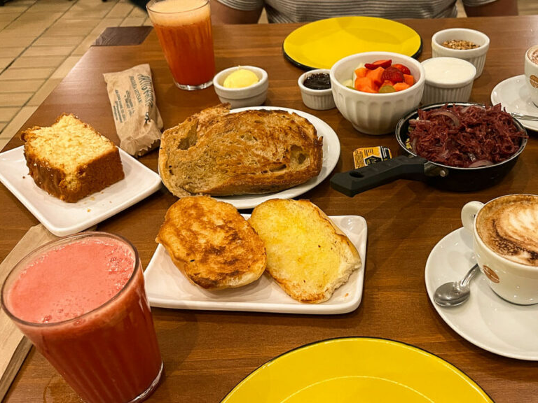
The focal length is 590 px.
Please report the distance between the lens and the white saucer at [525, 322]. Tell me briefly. About 0.500 m.
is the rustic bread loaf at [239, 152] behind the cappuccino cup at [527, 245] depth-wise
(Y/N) Y
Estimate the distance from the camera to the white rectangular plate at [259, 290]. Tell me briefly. Looks like 0.535 m.
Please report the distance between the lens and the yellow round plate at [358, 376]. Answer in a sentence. The camera is 0.461 m from the yellow round plate at [358, 376].
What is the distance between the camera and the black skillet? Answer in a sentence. The black skillet sits about 0.617 m away.
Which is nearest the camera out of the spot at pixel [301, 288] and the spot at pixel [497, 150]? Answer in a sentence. The spot at pixel [301, 288] sits closer.
